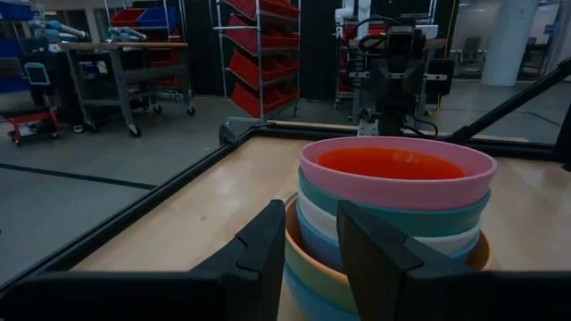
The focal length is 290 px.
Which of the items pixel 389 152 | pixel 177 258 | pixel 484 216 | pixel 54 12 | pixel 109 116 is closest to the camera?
pixel 389 152

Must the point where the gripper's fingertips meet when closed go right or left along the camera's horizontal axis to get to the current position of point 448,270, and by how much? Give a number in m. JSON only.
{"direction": "right", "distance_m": 0.023}

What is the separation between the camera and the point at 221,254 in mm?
66

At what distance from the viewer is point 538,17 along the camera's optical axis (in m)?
4.666

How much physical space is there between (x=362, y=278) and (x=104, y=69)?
13.803 feet

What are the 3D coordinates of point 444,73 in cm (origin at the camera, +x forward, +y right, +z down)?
(51.3, 28.1, -16.1)

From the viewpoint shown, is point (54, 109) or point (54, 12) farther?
point (54, 12)

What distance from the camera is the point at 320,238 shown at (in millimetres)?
212

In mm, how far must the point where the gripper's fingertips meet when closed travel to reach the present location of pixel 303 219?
120

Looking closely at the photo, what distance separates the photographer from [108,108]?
11.801 feet

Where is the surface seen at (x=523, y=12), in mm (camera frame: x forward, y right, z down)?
(4508, 3710, -2376)

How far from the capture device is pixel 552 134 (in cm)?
291.8

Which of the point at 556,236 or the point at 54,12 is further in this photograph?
the point at 54,12

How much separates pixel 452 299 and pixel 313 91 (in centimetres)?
409.4

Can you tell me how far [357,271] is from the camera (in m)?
0.085

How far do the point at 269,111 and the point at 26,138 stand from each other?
256.3 centimetres

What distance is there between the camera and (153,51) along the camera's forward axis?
3785 mm

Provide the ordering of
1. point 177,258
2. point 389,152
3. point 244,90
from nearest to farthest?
point 389,152 → point 177,258 → point 244,90

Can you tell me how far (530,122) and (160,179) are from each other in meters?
4.045

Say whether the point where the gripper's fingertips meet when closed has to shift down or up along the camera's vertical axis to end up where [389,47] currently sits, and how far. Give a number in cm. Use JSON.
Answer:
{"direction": "up", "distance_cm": 23.5}

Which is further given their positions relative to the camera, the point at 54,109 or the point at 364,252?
the point at 54,109

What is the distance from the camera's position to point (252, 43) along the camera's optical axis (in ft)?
9.261

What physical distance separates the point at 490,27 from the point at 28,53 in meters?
6.430

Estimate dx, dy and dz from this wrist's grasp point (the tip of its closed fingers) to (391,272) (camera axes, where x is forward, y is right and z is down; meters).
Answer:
(-0.045, 0.013, 0.005)

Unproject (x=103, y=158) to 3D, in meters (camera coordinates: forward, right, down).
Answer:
(2.539, -1.637, -0.047)

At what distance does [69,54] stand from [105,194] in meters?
2.076

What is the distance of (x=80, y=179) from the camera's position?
214.0cm
